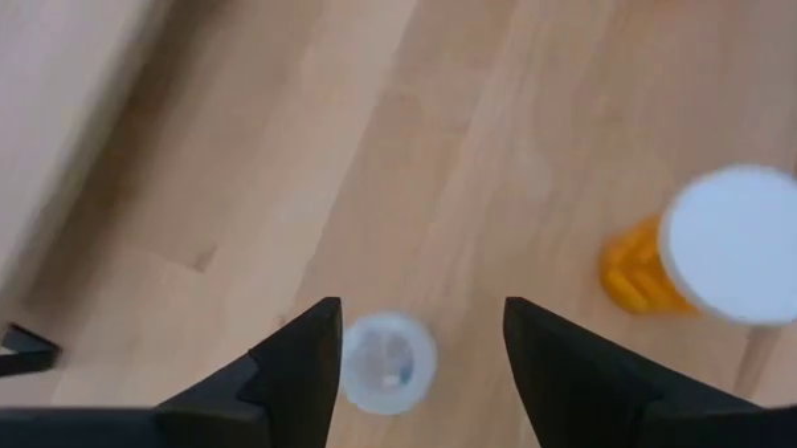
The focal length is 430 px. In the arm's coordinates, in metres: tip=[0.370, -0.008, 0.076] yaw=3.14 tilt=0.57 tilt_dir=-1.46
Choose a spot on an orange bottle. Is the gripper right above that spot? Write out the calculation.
Orange bottle: at (731, 252)
Going straight down, the gripper lands at: (419, 325)
Error right in the picture ≈ 0.088 m
Error up in the picture ≈ 0.018 m
Picture right, in the arm's axes = (cos(yaw), sin(yaw)) = (cos(3.14), sin(3.14)) = (-1.000, 0.002)
Picture up, in the arm's axes = (-sin(yaw), cos(yaw)) = (-0.002, -1.000)
Move = error right × picture right + error up × picture up = 0.088 × (-1.000, 0.002) + 0.018 × (-0.002, -1.000) = (-0.088, -0.018) m
New position = tip + move = (0.370, -0.008) + (-0.088, -0.018) = (0.282, -0.026) m
Distance to move = √((-0.088)² + (-0.018)²) = 0.090 m
Lined up (within 0.02 m)? 0.090 ≥ 0.02, so no
